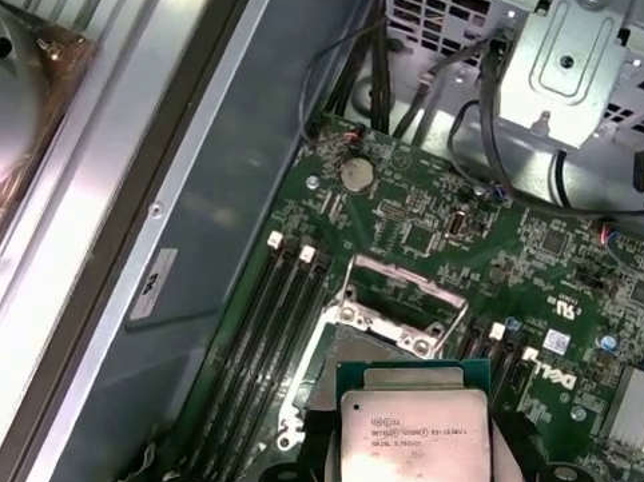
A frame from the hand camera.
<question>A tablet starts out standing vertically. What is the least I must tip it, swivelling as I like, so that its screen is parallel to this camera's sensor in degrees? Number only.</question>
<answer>80</answer>
